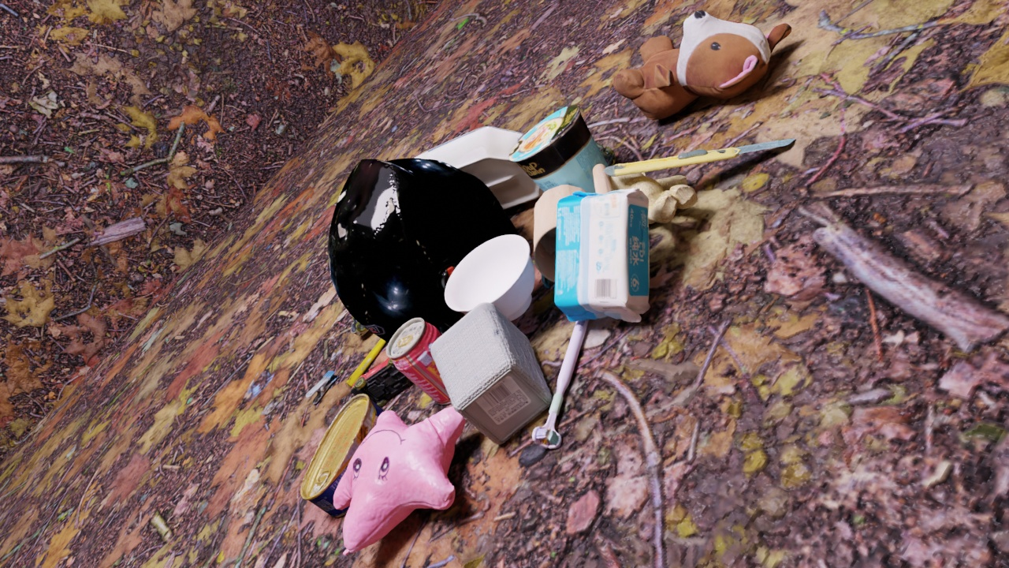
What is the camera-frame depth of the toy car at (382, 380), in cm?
95.9
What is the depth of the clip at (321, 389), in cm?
111.9
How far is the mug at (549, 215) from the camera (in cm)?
86.0
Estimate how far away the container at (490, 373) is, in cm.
76.6
